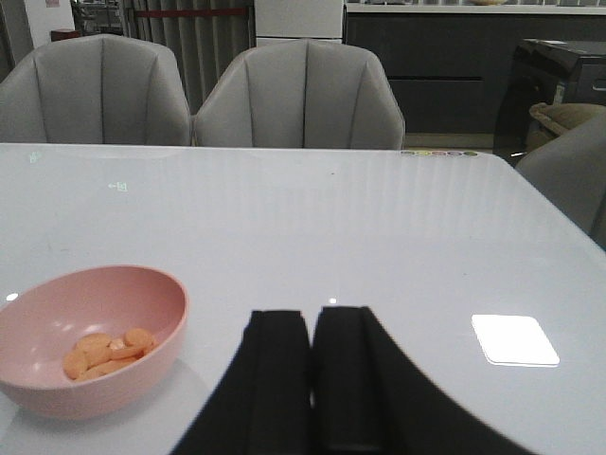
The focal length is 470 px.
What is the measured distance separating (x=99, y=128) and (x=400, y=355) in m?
1.22

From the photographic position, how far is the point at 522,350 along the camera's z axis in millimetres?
384

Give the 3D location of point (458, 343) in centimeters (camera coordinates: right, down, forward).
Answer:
(13.2, 10.6, 39.1)

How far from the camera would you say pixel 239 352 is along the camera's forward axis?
0.10m

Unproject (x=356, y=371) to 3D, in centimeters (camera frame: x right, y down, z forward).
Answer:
(1.0, 2.8, 8.5)

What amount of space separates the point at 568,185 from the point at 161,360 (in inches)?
27.19

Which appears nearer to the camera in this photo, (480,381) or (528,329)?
(480,381)

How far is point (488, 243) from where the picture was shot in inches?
21.64

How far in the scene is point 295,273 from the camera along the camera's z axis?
0.49 metres

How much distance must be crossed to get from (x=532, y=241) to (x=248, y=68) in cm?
77.0

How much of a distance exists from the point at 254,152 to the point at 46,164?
0.35 m

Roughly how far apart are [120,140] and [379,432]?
119.5 cm

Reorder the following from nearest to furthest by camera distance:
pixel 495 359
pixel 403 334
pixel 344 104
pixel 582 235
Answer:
pixel 495 359 < pixel 403 334 < pixel 582 235 < pixel 344 104

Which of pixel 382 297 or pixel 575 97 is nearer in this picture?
pixel 382 297

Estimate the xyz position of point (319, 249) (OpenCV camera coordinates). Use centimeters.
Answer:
(2.2, 3.8, 53.2)

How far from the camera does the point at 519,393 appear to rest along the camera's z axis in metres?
0.34

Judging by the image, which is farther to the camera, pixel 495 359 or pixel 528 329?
pixel 528 329

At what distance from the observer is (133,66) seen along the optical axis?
1112 mm

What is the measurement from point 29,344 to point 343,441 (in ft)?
1.13

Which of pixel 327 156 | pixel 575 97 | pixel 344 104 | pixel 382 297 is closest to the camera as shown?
pixel 382 297

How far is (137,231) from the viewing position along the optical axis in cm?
57.1

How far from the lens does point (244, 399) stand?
79mm

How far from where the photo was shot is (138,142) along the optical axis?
44.78 inches
